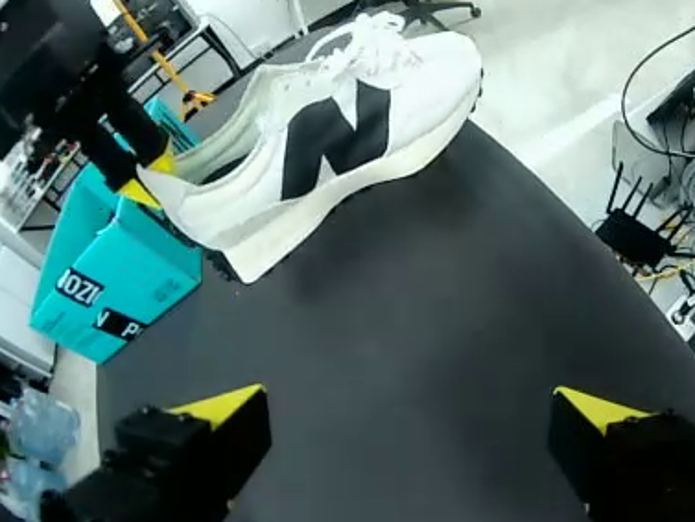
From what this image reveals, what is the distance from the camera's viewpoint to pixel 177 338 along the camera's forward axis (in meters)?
0.49

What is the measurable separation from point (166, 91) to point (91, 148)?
10.885ft

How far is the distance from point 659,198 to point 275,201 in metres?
1.05

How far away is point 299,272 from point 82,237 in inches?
21.79

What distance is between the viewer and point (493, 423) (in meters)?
0.26

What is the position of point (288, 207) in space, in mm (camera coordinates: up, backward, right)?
(38, -274, -42)

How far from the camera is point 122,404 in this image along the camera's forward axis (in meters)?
0.48

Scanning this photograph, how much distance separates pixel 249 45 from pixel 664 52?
3007 millimetres

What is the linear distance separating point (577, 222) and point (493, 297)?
0.11 m

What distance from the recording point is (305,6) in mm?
2819

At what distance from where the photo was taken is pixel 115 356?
0.55 m

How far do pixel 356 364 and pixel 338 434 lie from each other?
66 millimetres

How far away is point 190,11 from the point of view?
220.6 cm

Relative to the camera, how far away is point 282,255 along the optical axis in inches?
11.74

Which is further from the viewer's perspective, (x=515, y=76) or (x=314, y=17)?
(x=314, y=17)

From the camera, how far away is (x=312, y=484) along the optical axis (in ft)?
0.99

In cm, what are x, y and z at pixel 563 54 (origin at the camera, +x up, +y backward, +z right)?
(104.2, -151.6, 103.6)

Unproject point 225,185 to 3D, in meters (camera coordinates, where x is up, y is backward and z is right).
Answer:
(0.050, -0.250, -0.083)

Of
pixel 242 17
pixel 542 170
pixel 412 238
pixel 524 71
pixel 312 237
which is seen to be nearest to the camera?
pixel 412 238

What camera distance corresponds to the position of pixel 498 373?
0.914 ft

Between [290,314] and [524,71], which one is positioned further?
[524,71]

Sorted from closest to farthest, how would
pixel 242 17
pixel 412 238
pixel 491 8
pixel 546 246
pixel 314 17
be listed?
1. pixel 546 246
2. pixel 412 238
3. pixel 491 8
4. pixel 242 17
5. pixel 314 17

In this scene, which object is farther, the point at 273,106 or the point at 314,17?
the point at 314,17
